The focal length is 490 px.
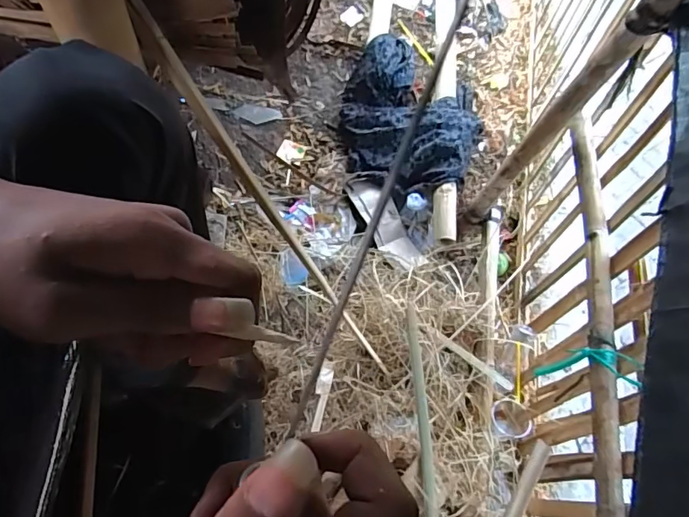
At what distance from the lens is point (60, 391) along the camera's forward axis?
488 mm

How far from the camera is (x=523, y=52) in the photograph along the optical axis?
5.582 feet

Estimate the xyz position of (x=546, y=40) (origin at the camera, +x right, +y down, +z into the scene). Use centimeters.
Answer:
(64.3, -70.0, 165.5)

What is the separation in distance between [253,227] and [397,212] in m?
0.389

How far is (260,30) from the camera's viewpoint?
831mm

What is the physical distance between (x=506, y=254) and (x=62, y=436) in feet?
4.008

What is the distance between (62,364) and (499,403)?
0.950 meters

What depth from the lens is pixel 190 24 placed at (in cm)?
60.7

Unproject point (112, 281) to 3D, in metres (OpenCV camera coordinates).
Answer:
(-0.081, 0.008, 0.163)

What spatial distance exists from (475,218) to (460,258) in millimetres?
133

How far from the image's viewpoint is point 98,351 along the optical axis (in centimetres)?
53.6

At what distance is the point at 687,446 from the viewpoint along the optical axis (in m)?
0.495

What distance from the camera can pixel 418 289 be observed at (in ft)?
3.980

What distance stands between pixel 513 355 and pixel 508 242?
38.5cm

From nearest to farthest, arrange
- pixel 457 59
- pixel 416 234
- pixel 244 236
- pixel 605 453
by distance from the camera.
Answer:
pixel 605 453 → pixel 244 236 → pixel 416 234 → pixel 457 59

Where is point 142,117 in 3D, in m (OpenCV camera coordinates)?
(-0.118, -0.081, 0.277)

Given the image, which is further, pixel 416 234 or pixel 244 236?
pixel 416 234

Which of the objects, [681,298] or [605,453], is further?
[605,453]

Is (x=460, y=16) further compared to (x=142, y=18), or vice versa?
(x=460, y=16)

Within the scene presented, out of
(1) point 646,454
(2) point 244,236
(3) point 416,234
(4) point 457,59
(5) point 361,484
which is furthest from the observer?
(4) point 457,59

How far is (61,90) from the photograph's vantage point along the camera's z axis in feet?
0.841

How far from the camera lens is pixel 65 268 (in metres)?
0.157

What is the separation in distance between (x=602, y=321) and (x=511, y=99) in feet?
3.160
